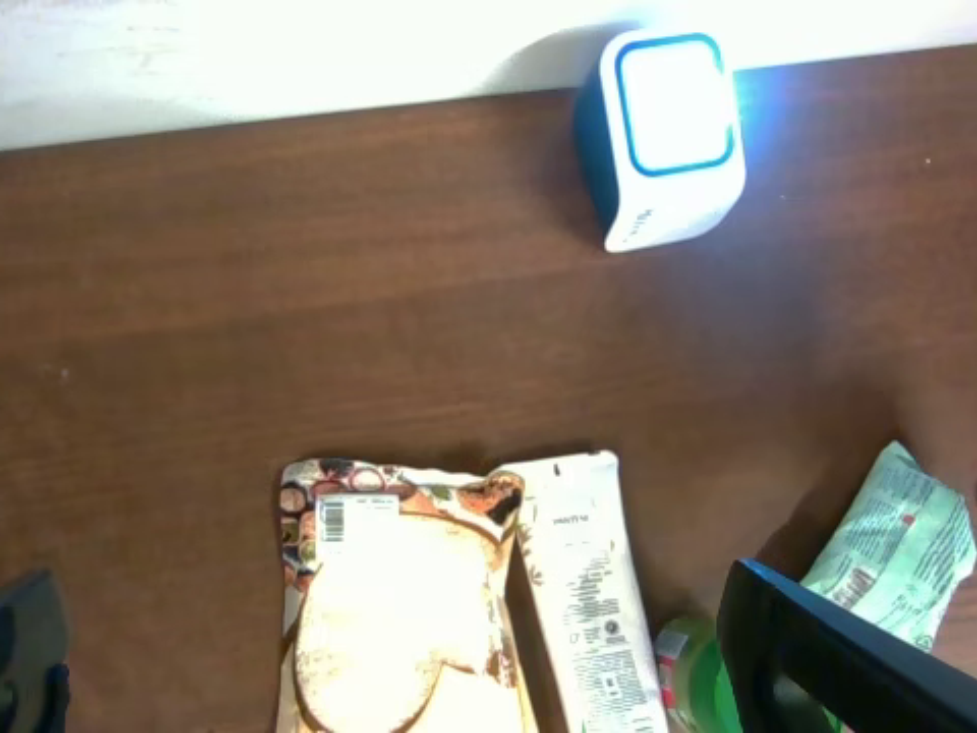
Distance from the fingertips to the packet @ (x=397, y=532): 30.5 cm.
